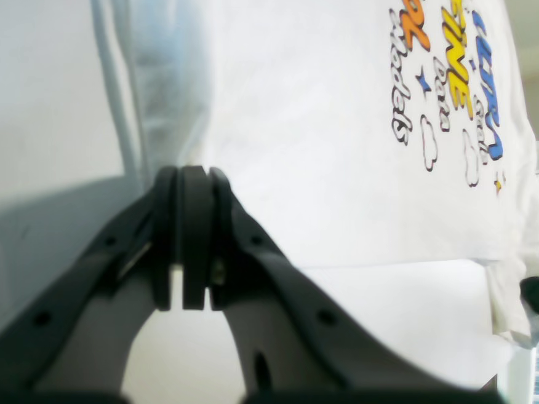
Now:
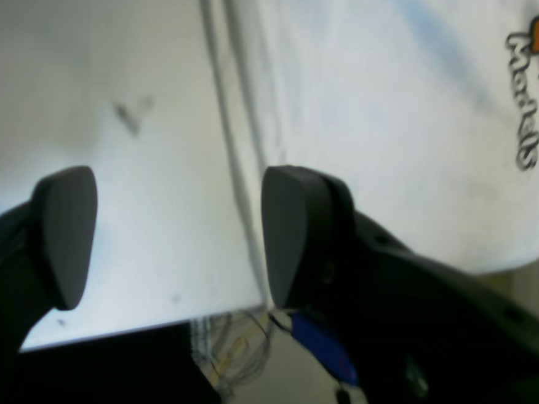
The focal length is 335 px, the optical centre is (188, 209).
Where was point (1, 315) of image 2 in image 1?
on the gripper
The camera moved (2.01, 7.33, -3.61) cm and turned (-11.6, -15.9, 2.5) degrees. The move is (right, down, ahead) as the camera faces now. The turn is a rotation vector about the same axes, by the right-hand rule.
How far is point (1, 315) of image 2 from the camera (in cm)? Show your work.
In image 1: it moves with the camera, so can't triangulate
Depth by eye: about 7.3 cm
